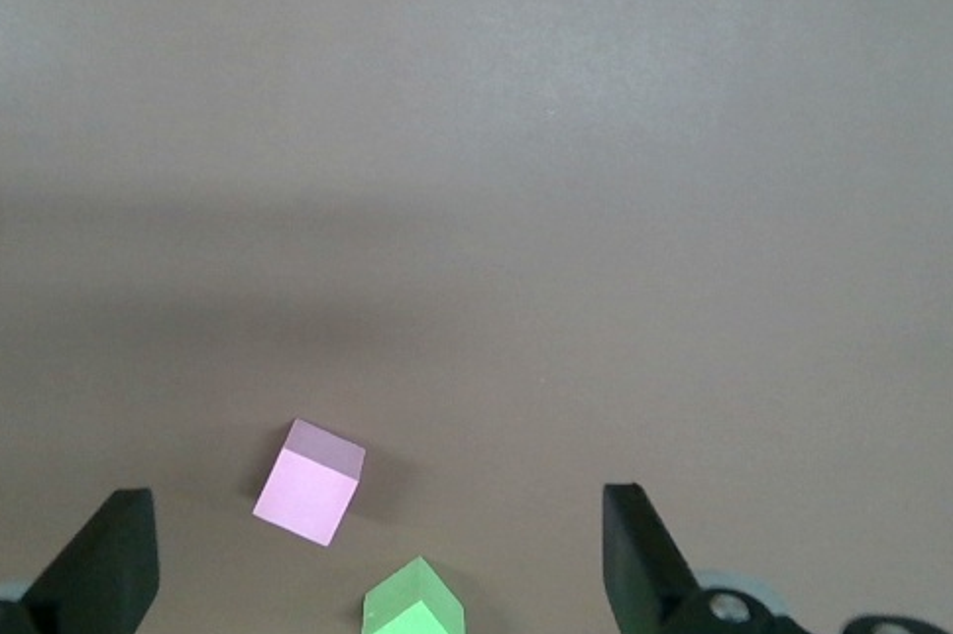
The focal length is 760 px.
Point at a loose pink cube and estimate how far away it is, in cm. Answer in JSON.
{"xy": [309, 485], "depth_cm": 57.1}
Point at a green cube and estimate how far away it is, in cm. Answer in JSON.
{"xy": [413, 625], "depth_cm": 58.7}
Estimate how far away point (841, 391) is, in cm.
61.1
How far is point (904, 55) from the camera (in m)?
0.57
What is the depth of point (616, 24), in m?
0.57
